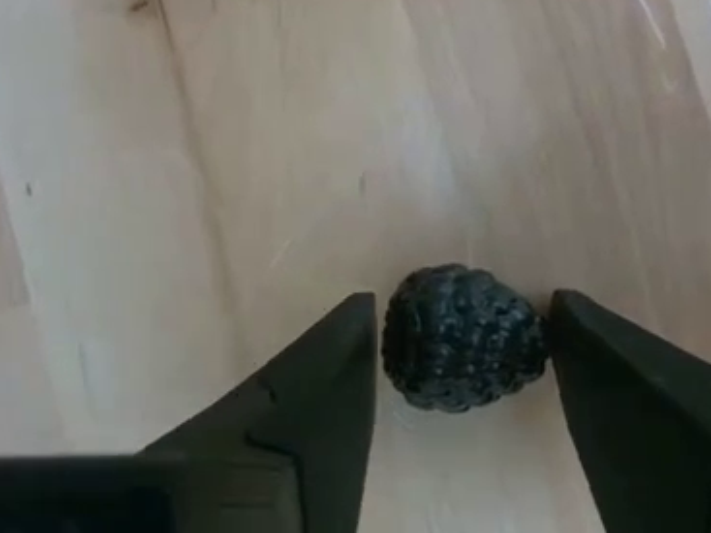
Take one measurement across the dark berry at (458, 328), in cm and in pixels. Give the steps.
Real size: about 2.3 cm
Edges: (445, 266), (475, 406)
Size in pixels = sqrt((475 - 445)^2 + (406 - 266)^2) = 143 px
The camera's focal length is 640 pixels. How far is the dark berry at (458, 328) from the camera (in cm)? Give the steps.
Distance from the camera = focal length * real size / size in pixels = 640 * 2.3 / 143 = 10.3 cm
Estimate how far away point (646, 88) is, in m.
0.104
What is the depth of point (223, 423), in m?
0.063
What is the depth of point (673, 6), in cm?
10.2
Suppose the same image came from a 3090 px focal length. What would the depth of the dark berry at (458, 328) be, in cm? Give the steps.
Distance from the camera = focal length * real size / size in pixels = 3090 * 2.3 / 143 = 49.7 cm
